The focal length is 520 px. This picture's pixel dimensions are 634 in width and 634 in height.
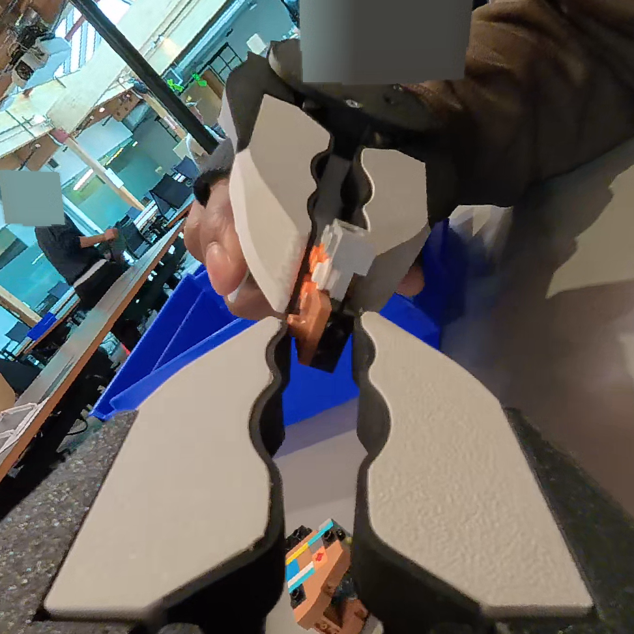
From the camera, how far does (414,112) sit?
225mm

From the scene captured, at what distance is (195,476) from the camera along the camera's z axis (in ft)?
0.261

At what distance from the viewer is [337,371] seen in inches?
14.01

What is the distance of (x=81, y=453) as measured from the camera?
0.085m

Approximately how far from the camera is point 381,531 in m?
0.070

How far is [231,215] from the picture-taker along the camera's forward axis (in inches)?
7.08

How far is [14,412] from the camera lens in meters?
1.987

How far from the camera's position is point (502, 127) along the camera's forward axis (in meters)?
0.346
